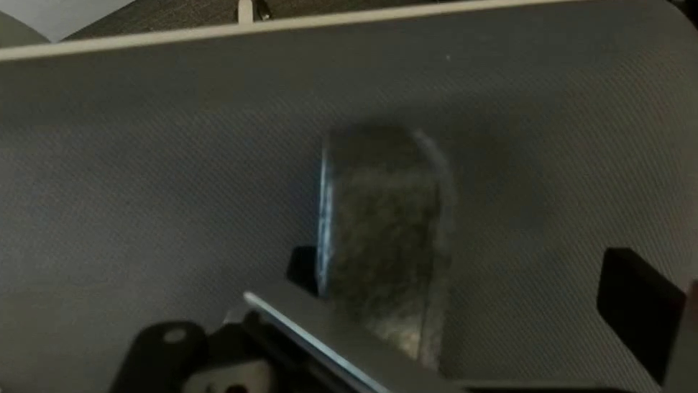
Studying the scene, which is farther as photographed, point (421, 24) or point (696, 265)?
point (696, 265)

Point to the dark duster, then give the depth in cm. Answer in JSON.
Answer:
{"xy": [381, 230], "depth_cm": 13.2}

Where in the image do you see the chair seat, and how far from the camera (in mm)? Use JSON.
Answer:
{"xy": [150, 202], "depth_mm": 162}

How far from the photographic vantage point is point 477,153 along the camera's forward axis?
168 millimetres

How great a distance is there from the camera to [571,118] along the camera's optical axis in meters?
0.17

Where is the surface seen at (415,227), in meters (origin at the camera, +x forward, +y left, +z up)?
(0.133, -0.017, -0.008)

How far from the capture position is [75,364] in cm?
17.5

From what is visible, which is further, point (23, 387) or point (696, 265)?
point (696, 265)

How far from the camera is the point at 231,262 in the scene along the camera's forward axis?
170mm

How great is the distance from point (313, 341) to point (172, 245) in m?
0.09

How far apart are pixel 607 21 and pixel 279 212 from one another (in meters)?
0.12

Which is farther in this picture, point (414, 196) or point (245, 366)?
point (414, 196)

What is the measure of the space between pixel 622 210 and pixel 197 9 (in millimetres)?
820

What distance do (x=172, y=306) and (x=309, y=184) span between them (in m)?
0.06

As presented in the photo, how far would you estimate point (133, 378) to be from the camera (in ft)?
0.30

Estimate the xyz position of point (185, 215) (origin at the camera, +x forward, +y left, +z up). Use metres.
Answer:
(0.164, 0.050, -0.006)

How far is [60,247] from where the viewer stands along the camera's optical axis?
16.3 centimetres

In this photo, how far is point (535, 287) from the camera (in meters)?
0.18

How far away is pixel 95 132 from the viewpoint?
0.508 feet
